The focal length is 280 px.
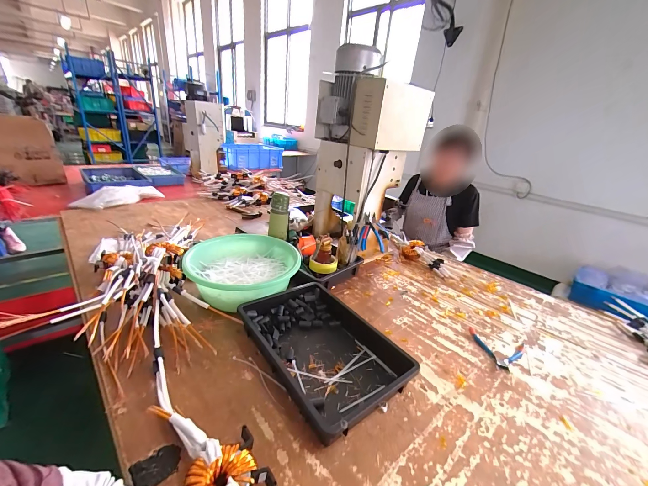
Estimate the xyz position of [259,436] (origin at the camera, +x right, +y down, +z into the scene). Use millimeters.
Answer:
(-109, 327, 468)

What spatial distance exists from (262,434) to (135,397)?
9.45 inches

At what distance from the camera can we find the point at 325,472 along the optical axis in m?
0.426

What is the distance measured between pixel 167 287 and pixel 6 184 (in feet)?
3.576

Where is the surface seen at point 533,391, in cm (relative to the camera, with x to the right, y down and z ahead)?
(45.5, 32.2, 60.2)

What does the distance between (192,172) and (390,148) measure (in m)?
1.602

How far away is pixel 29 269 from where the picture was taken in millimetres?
1970

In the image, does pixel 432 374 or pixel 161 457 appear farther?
pixel 432 374

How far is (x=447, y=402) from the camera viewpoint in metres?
0.560

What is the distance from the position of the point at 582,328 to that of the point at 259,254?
3.335 feet

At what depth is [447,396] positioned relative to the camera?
0.573 metres

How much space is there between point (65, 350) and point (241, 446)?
1.554m

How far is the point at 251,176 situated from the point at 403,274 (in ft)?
3.690

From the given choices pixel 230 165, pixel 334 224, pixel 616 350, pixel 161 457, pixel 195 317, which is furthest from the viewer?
pixel 230 165

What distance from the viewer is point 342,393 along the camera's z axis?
54.9cm

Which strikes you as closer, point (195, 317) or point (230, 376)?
point (230, 376)

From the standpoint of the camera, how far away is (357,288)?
0.918m

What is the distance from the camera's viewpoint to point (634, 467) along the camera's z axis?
1.542 ft

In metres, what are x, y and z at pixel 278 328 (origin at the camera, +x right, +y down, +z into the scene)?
(-0.112, 0.212, 0.689)

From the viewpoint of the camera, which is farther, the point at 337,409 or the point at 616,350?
the point at 616,350

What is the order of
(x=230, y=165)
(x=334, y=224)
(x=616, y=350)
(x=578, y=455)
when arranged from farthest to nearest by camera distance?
1. (x=230, y=165)
2. (x=334, y=224)
3. (x=616, y=350)
4. (x=578, y=455)

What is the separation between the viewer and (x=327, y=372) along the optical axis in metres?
0.591

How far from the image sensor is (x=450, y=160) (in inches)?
52.01
